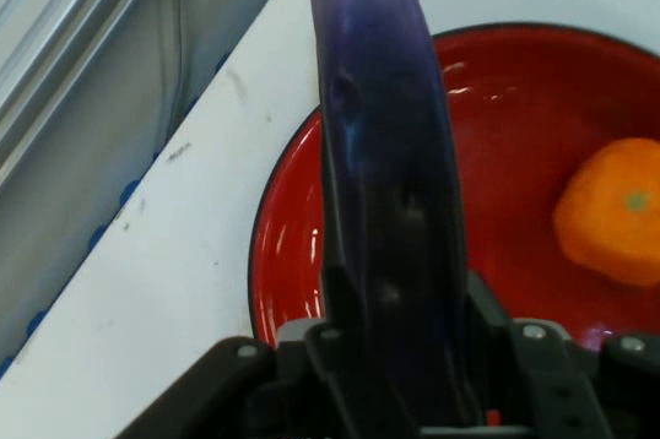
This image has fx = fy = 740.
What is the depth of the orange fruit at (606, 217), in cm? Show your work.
Real size ≈ 6.0 cm
Opposite edges: (606, 146), (606, 276)
Size in pixels = 276 - 146 = 130 px
Depth = focal length * real size / size in pixels = 740 * 6.0 / 130 = 34.2 cm
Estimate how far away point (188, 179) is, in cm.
44.5
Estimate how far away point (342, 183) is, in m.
0.161
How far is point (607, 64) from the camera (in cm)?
35.5
